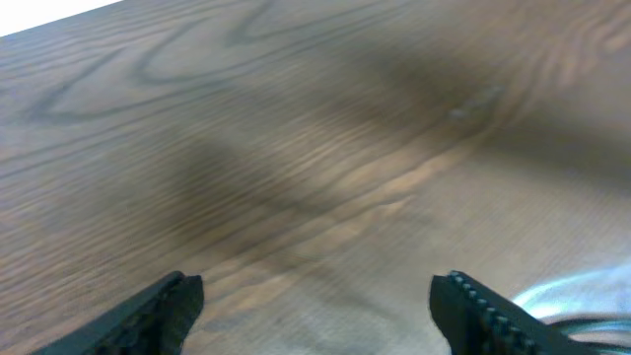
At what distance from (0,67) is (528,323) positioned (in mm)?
426

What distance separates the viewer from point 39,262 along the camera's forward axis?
0.23 m

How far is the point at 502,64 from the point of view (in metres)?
0.38

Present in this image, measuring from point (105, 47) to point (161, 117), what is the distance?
10.2 cm

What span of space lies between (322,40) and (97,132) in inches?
9.61

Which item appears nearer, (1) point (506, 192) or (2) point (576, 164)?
(1) point (506, 192)

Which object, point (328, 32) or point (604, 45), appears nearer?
point (328, 32)

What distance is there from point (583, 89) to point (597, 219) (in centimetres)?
17.1

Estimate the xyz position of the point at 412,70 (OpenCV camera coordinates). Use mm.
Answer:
(107, -122, 360)

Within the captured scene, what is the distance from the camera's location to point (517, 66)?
15.21 inches

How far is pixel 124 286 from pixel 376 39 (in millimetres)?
348

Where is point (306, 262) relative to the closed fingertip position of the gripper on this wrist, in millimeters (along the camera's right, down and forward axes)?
(-9, 35, 166)

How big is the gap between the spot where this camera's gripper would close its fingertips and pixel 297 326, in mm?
167

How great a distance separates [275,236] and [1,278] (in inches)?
7.76

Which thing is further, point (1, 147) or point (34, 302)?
point (1, 147)

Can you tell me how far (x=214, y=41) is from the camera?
338 mm

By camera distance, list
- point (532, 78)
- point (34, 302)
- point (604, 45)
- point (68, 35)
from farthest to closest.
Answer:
point (604, 45) → point (532, 78) → point (68, 35) → point (34, 302)

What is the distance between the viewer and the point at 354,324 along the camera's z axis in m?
0.25

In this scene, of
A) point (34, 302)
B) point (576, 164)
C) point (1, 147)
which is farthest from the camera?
point (576, 164)

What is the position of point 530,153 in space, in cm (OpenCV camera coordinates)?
(22.6, -2.7, 33.7)

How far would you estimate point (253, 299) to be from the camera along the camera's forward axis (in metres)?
0.24

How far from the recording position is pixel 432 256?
0.28 metres

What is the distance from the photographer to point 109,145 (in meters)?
0.28

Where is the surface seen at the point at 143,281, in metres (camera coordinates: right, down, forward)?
(-0.131, 0.078, 0.240)

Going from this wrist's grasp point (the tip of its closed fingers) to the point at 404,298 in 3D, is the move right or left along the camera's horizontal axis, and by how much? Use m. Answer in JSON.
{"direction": "right", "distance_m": 0.072}

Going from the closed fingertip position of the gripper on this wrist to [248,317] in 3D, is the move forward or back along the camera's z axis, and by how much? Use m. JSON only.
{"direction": "forward", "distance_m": 0.145}

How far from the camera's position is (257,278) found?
9.90 inches
